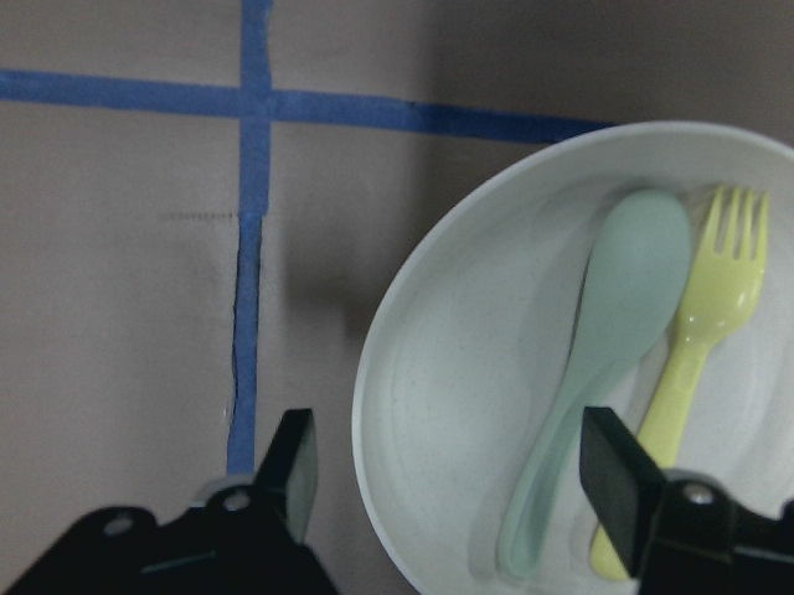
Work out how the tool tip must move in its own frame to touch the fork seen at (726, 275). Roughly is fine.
10 centimetres to the right, then 4 centimetres up, then 5 centimetres forward
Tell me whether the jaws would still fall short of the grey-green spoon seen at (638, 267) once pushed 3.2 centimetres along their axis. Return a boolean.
true
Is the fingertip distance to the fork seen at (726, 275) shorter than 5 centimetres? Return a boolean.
false
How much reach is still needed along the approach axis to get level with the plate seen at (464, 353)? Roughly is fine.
about 6 centimetres
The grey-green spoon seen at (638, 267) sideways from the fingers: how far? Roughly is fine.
7 centimetres to the right
